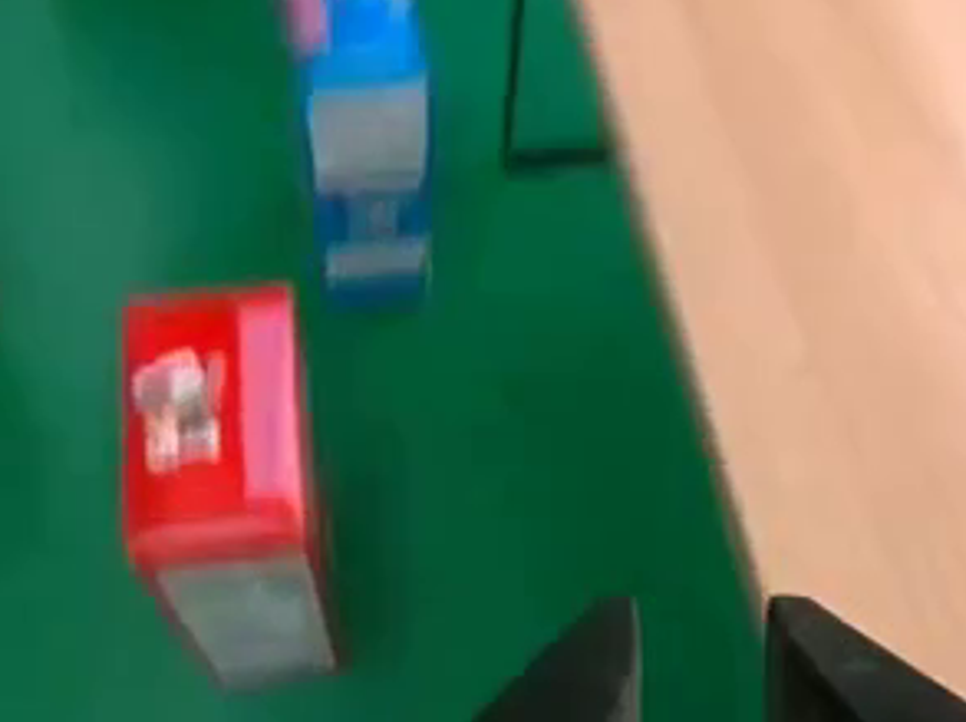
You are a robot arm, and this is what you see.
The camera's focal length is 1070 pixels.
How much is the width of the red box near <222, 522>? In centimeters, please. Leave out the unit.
4.4

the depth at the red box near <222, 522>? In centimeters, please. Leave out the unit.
25.6

